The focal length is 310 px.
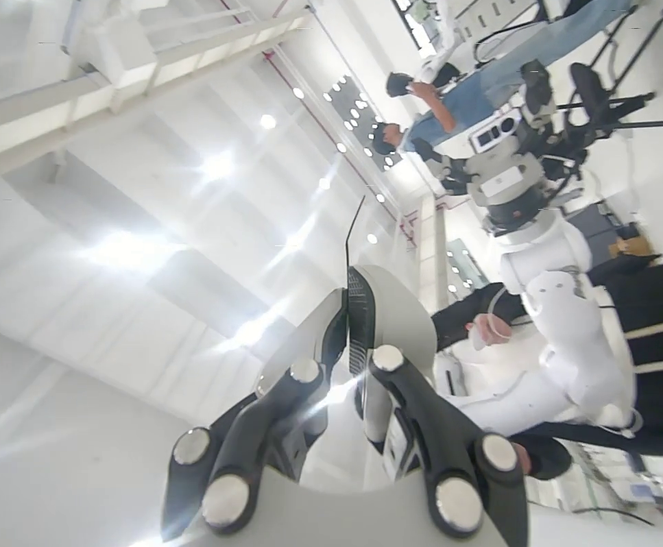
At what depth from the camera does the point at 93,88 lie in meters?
4.244

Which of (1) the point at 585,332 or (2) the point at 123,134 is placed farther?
(2) the point at 123,134

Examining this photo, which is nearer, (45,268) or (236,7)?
(45,268)

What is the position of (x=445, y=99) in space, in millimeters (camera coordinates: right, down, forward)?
(834, -1245, 2205)

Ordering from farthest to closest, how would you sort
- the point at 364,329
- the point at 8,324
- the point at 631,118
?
1. the point at 8,324
2. the point at 631,118
3. the point at 364,329

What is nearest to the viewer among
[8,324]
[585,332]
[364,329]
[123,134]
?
[364,329]

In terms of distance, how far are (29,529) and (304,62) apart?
9.346 metres

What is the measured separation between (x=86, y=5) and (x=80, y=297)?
141.98 inches

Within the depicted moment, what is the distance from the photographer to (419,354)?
0.317ft

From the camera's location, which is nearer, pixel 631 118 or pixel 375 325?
pixel 375 325

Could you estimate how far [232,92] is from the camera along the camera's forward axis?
260.89 inches

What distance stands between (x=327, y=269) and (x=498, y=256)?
5995 millimetres

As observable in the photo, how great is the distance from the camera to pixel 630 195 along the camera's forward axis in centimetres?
334.3

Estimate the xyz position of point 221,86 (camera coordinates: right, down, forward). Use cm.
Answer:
(-220.6, -379.1, 649.5)

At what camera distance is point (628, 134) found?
2775mm

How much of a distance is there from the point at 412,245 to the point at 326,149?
3.283 meters

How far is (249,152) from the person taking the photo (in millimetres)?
6286

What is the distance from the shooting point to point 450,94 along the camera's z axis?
2187mm

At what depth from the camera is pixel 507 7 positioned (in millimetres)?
2791

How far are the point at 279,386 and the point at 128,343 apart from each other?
17.597ft

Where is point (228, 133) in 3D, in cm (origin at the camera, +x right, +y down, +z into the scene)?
(-197.4, -271.3, 615.0)

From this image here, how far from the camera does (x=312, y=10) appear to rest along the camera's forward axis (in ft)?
22.806

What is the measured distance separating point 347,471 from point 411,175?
6946 mm
